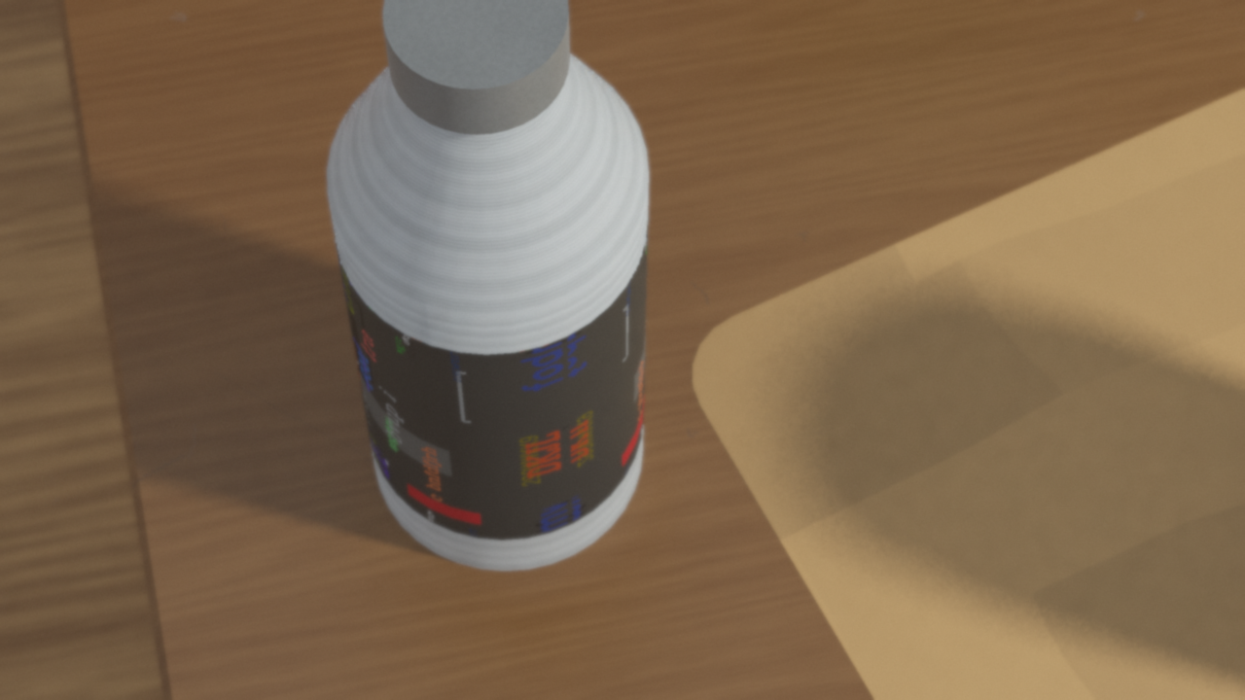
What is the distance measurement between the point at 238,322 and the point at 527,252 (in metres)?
0.145

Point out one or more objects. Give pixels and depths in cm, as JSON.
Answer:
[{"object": "bottle", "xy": [495, 281], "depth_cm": 45.6}]

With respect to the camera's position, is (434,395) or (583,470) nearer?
(434,395)

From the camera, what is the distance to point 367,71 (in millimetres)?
614

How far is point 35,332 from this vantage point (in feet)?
4.497

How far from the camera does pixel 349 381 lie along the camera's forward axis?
57.5 cm

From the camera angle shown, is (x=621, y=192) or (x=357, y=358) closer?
(x=621, y=192)

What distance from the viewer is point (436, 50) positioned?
429mm

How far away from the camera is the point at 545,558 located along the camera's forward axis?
551mm

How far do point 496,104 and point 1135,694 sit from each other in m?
0.198

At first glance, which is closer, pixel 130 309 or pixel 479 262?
pixel 479 262

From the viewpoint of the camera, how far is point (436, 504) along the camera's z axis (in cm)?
53.3

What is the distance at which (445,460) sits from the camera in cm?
51.3

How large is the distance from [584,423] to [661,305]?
0.268ft

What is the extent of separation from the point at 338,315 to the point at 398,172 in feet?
0.448

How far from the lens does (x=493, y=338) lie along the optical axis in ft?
1.537

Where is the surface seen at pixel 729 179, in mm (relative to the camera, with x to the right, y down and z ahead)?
(24, -38, 600)

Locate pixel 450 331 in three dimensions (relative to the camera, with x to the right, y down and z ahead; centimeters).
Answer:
(-3.0, -0.3, 46.7)
